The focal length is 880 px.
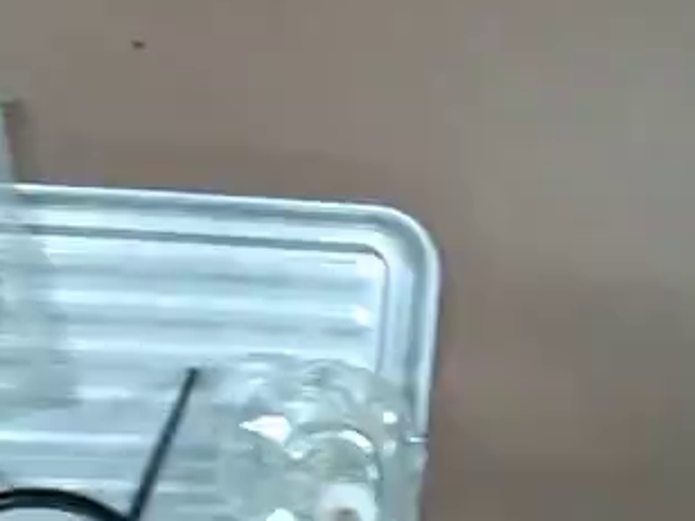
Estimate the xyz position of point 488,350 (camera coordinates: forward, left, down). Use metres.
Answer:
(0.384, -0.060, 0.040)

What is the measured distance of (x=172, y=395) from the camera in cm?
35.9

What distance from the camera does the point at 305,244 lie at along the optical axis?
1.196ft

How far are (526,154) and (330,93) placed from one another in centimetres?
8.6

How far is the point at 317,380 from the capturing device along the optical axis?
36.9 cm

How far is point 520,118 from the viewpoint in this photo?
1.247 feet

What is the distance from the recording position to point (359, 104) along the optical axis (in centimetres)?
36.8

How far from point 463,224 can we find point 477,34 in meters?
0.077

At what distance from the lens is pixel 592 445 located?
396 millimetres

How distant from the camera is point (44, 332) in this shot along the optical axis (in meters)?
0.347

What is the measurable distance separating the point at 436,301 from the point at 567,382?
7.4 centimetres

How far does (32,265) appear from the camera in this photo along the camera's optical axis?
34.5 cm

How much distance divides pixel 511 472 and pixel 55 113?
24.7cm

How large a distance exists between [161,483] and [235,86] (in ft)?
0.550

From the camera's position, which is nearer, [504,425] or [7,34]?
[7,34]

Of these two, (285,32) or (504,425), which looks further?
(504,425)

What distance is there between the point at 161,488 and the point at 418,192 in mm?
165

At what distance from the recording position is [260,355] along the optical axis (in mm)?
364

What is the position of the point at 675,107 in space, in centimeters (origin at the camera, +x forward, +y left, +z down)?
(39.2, -13.6, -6.3)

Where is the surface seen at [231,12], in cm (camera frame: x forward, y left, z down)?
(35.6, 4.7, -9.8)

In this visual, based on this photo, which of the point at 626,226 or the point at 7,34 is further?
the point at 626,226
